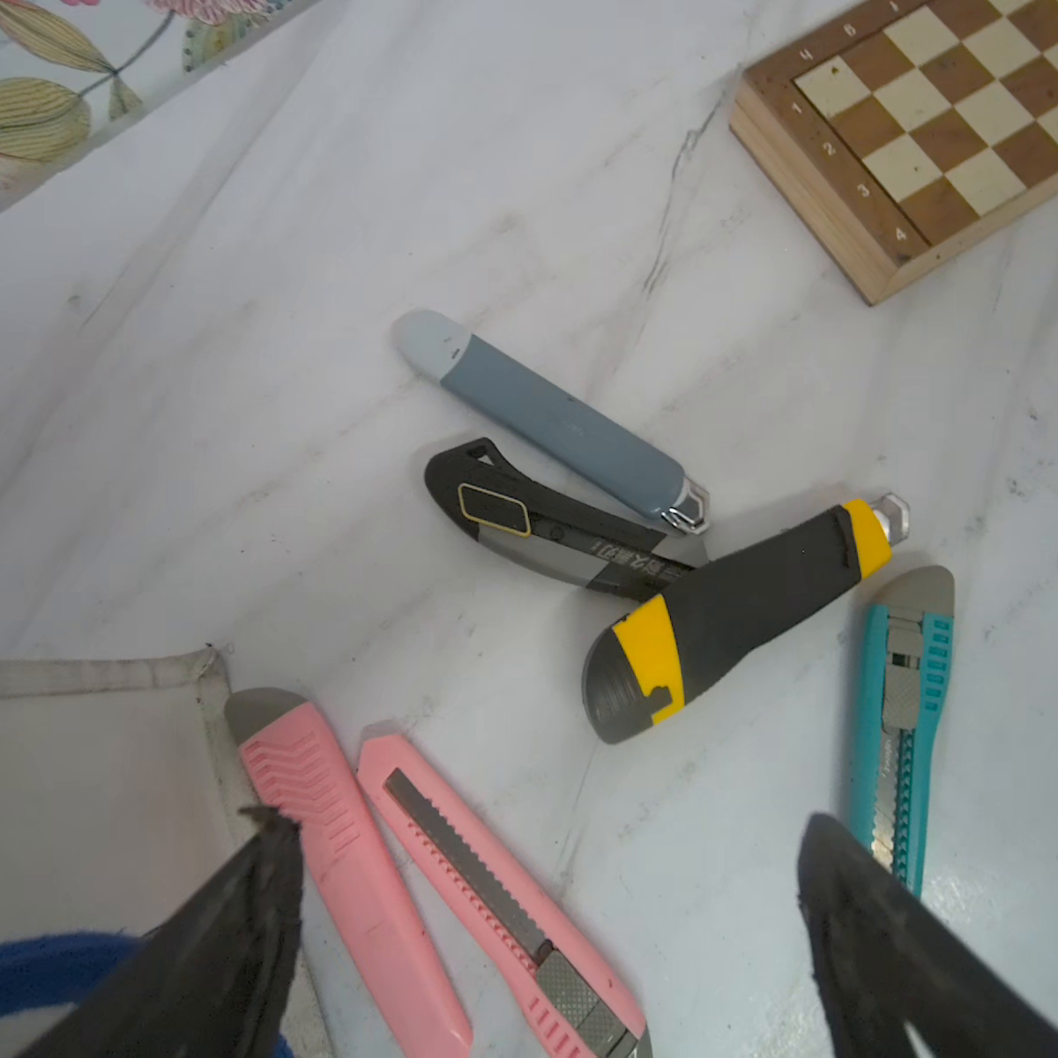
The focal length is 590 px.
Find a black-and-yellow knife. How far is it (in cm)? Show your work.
Position in the image: (728, 607)
Edge pixels: (586, 710), (891, 493)
Span in pixels = √((891 - 586)² + (710 - 493)²) = 374 px
True span ≈ 16.1 cm
Depth = focal length · true span / span in pixels = 590 · 16.1 / 374 = 25.4 cm
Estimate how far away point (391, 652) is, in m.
0.26
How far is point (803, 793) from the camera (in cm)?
23.7
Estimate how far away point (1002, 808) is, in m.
0.23
